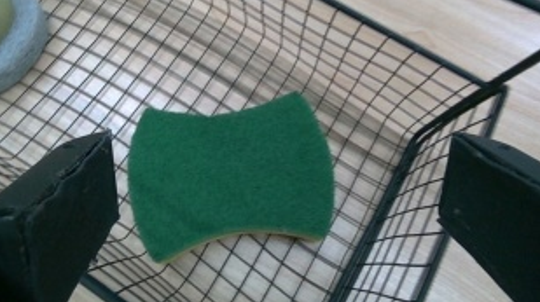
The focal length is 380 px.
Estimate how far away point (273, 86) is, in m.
0.233
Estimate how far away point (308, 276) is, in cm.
19.5
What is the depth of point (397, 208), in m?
0.207
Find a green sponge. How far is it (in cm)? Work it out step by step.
Pixel: (231, 173)
Edges: (130, 189), (331, 160)
Size in the image = sqrt((331 - 130)^2 + (189 - 160)^2) = 203 px
Physical size: about 9.9 cm
Depth = focal length * physical size / size in the image = 380 * 9.9 / 203 = 18.5 cm
